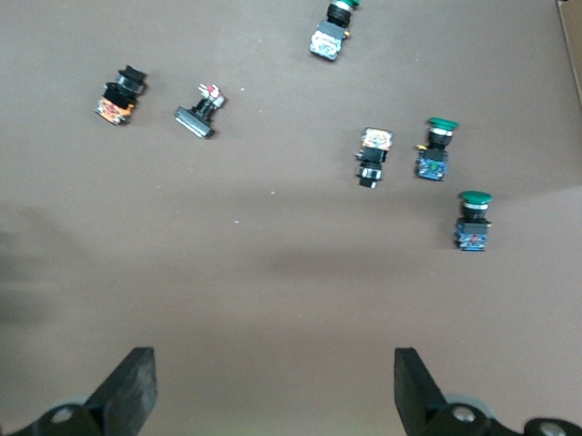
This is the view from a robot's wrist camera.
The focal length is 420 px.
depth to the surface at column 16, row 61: 22.0 inches
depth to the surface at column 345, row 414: 26.0 inches
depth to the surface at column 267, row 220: 23.2 inches
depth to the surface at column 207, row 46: 21.2 inches
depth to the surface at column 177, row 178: 23.0 inches
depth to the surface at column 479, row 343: 24.2 inches
